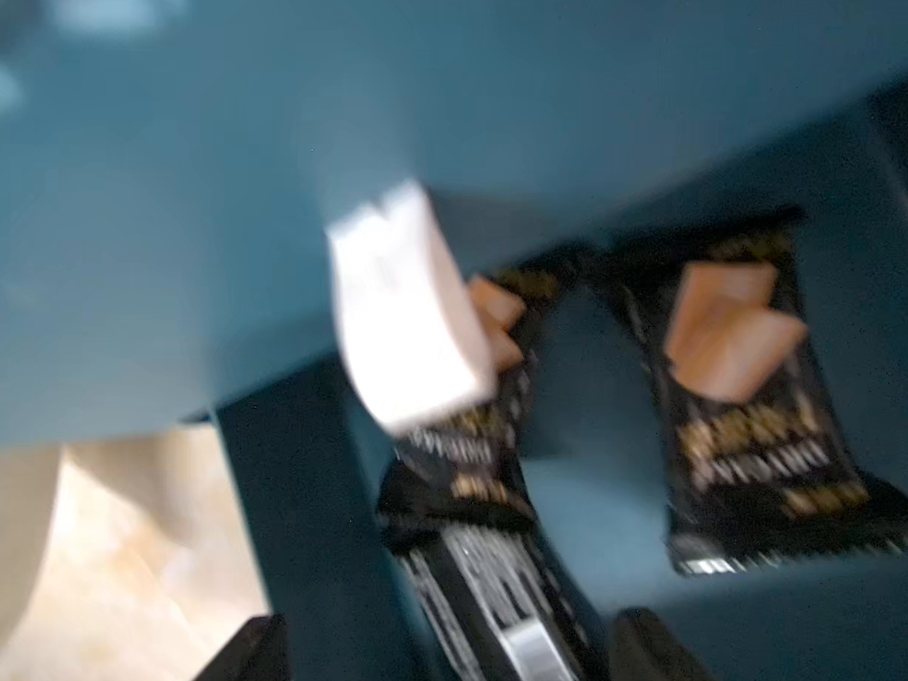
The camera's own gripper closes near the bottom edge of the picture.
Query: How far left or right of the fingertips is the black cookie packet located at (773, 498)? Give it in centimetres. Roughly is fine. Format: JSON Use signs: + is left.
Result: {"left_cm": -8}
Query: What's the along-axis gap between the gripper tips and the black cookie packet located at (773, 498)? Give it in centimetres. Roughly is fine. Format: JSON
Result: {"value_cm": 3}
